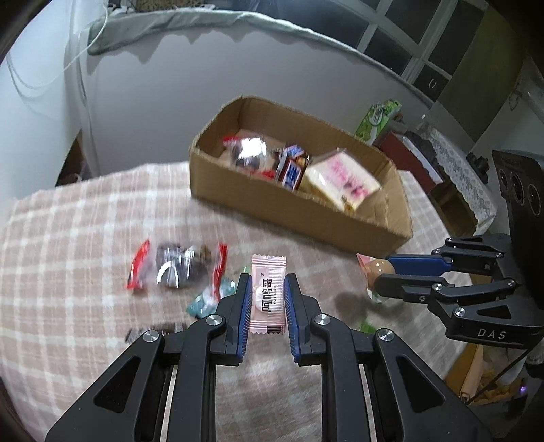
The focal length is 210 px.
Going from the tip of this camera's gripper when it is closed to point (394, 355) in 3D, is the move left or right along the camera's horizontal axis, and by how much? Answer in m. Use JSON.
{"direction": "right", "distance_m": 0.044}

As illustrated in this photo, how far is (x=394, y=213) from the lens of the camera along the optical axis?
247 mm

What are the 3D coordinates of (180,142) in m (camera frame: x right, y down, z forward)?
(-0.299, -0.287, 0.633)

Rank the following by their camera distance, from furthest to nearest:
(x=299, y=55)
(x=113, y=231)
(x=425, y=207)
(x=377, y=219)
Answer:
1. (x=299, y=55)
2. (x=425, y=207)
3. (x=377, y=219)
4. (x=113, y=231)

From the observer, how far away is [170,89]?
458 mm

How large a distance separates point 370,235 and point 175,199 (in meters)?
0.212

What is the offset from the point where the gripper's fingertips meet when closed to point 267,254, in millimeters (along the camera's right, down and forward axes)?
(-1, -6, 80)

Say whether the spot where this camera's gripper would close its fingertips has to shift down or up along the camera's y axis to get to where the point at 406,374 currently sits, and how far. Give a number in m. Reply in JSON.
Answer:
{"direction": "down", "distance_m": 0.018}

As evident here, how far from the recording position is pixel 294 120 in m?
0.286

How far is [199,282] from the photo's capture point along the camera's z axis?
170 mm

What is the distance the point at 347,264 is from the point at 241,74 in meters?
0.585

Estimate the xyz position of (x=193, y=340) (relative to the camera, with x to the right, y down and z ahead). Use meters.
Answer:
(-0.027, 0.042, 0.065)

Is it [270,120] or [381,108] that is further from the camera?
[381,108]

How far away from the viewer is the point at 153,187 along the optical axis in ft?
0.698

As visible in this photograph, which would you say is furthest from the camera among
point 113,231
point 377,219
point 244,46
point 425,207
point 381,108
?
point 381,108

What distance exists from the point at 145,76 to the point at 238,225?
21.02 inches

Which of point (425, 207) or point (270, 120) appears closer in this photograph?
point (270, 120)

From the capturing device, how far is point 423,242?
0.299 meters

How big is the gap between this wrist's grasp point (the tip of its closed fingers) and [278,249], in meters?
0.088

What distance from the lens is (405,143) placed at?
769mm

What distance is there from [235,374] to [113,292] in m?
0.129

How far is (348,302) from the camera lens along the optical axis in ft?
0.669

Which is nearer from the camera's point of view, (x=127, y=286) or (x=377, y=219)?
(x=127, y=286)

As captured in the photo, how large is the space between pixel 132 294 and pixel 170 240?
6.5 centimetres

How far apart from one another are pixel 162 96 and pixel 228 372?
0.653 metres

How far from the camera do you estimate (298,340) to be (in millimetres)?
71

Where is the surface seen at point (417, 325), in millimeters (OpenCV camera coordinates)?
(200, 133, 205)
